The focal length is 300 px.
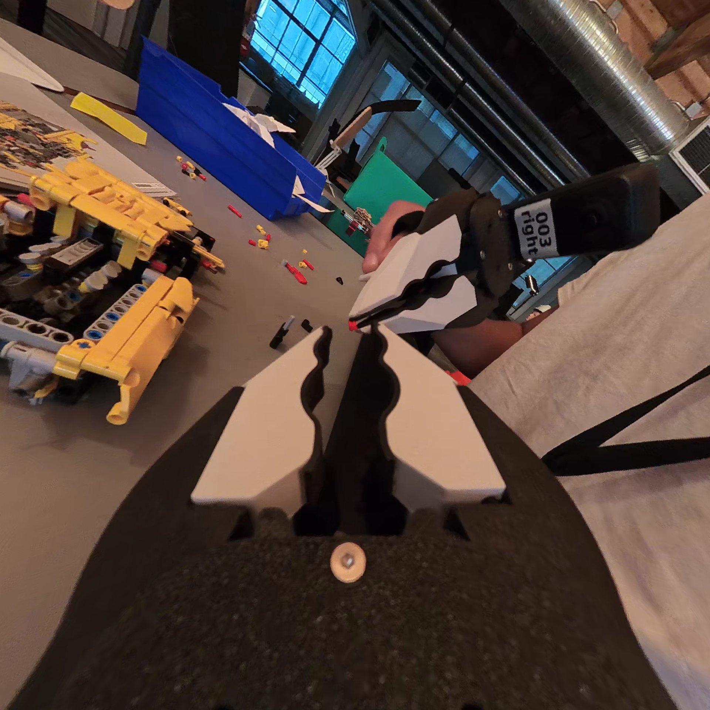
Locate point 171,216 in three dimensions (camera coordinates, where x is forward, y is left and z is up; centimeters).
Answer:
(20.6, 12.7, 9.6)

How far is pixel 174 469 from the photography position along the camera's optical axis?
0.069 meters

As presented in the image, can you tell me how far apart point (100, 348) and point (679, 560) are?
11.75 inches

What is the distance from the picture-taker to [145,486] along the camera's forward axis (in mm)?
65

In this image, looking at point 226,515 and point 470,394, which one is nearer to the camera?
point 226,515

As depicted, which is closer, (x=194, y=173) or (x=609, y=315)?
(x=609, y=315)

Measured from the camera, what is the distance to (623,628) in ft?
0.151

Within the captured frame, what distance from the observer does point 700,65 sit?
8.966 feet

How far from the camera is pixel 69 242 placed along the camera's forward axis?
0.171 metres

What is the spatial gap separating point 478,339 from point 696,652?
282 mm

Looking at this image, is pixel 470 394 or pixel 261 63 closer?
pixel 470 394

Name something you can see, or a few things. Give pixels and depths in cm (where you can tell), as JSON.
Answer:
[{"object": "blue bin", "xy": [215, 130], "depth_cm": 47.9}, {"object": "red pin", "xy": [352, 325], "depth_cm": 16.2}, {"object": "half-built yellow lego car", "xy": [115, 276]}]

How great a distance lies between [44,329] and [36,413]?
4.5cm

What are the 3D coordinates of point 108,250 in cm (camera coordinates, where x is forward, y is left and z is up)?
(18.3, 15.2, 6.4)

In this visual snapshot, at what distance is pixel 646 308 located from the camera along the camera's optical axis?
23.9cm

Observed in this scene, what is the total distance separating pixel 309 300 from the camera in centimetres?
41.2

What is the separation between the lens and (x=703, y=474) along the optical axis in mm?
165

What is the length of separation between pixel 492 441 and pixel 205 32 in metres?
1.688
